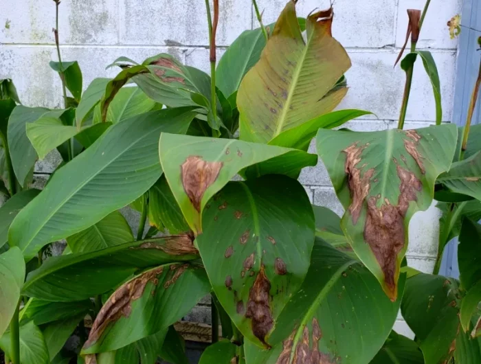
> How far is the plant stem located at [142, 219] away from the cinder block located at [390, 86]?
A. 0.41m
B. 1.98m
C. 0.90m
C
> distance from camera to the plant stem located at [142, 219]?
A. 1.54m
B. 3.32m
A
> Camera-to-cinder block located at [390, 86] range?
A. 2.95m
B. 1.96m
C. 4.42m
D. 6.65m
B
